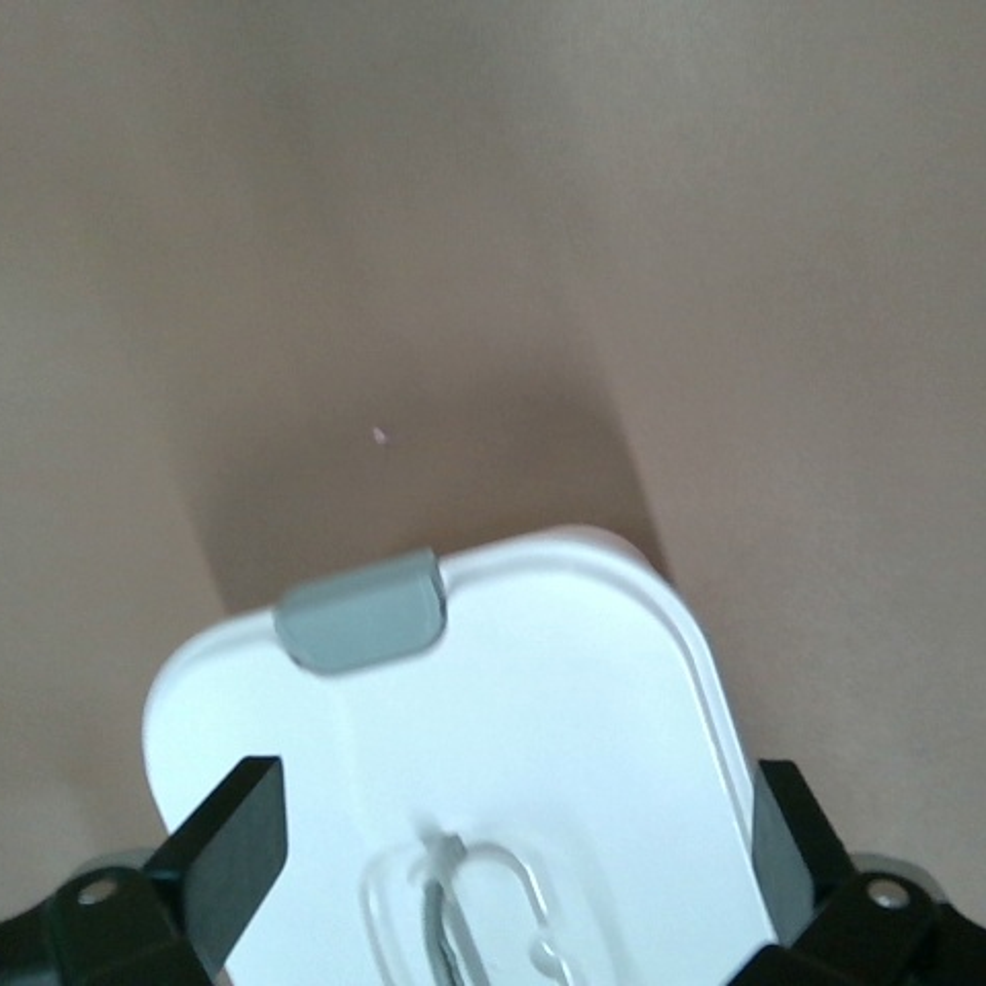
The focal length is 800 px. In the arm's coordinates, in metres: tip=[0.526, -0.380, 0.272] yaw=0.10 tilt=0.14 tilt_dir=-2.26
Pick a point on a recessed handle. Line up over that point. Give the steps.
Recessed handle: pixel (481, 904)
Spot straight below the gripper: (575, 611)
Gap right in the picture ~ -0.041 m
Gap up in the picture ~ -0.127 m
Picture right, in the arm's axes = (cos(yaw), sin(yaw)) = (cos(0.10), sin(0.10)) = (0.995, 0.100)
Picture up, in the arm's axes = (-sin(yaw), cos(yaw)) = (-0.100, 0.995)
Move = gap right * picture right + gap up * picture up = -0.041 * (0.995, 0.100) + (-0.127) * (-0.100, 0.995) = (-0.028, -0.130) m
Goal = tip + move = (0.526, -0.380) + (-0.028, -0.130) = (0.498, -0.510) m
Distance to move = sqrt((-0.028)**2 + (-0.130)**2) = 0.133 m
Already lined up (within 0.02 m)? 0.133 >= 0.02, so no
